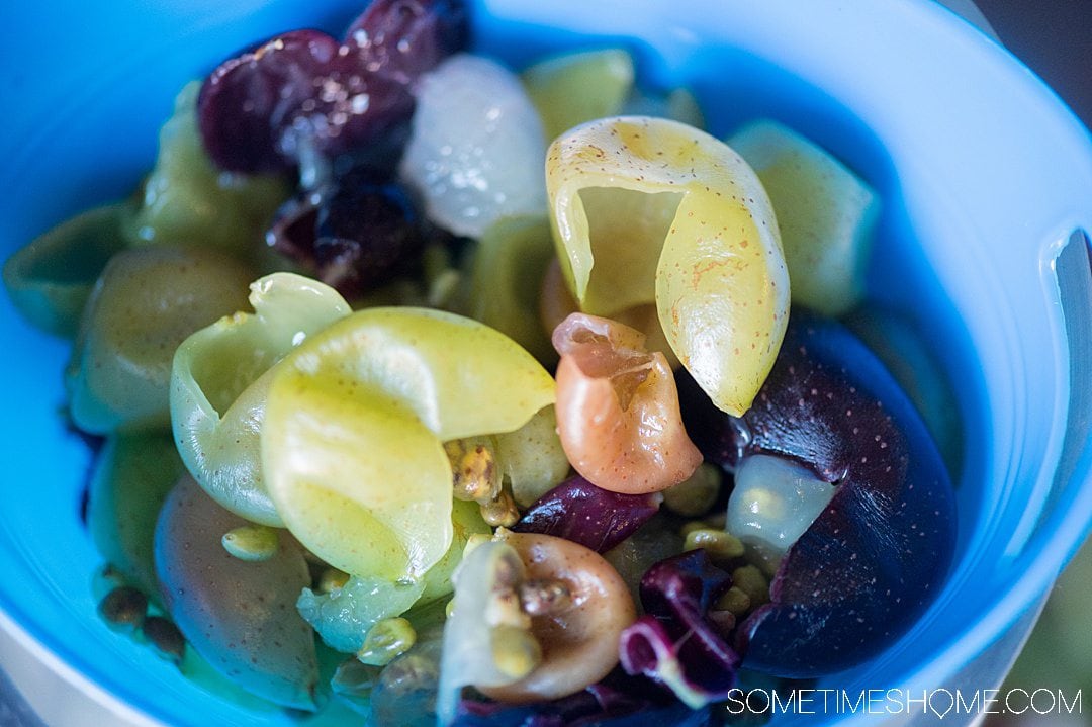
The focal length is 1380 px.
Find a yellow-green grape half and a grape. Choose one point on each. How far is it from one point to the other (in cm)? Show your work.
Yellow-green grape half: pixel (672, 244), depth ≈ 10.6 cm
Grape: pixel (862, 513), depth ≈ 10.4 cm
Gap in the image plane ≈ 2.5 cm
Depth gap = 10.6 − 10.4 = 0.2 cm
Straight-line distance = √(gap in the image plane² + depth gap²) = √(2.5² + 0.2²) = 2.5 cm
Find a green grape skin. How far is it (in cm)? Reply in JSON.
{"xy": [387, 433], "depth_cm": 9.8}
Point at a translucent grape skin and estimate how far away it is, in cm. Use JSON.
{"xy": [236, 600], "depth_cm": 10.8}
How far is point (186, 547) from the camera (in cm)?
10.9
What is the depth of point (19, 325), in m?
0.120
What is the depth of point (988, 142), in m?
0.113
